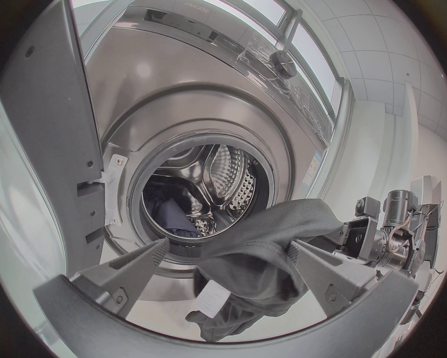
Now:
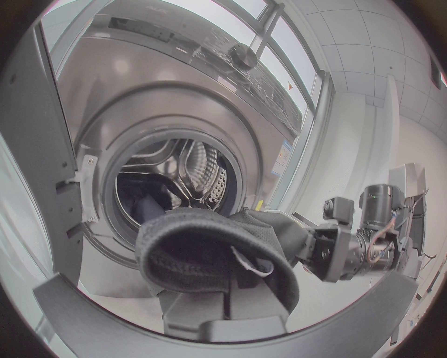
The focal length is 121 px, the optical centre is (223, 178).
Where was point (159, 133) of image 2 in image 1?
[198, 138]
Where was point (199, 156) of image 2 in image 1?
[222, 162]
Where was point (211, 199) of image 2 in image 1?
[232, 206]
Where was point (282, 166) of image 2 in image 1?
[311, 178]
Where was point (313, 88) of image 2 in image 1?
[333, 96]
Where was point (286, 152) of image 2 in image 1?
[316, 163]
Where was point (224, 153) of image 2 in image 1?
[261, 162]
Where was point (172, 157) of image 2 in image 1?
[197, 162]
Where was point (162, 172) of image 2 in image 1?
[185, 176]
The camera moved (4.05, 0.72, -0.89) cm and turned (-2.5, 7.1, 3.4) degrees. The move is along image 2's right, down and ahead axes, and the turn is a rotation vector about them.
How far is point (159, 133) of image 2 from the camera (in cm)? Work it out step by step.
Same point in image 1: (198, 138)
Lens distortion: too large to triangulate
Depth by eye ≈ 17.2 cm
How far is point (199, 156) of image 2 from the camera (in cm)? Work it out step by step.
Same point in image 1: (222, 162)
Lens distortion: small
Without the rotation = (222, 162) rotated by (2.5, -7.1, -3.4) degrees = (206, 157)
Shift in x = 206 - 199 = 7 px, too small to triangulate
Depth by eye ≈ 53.7 cm
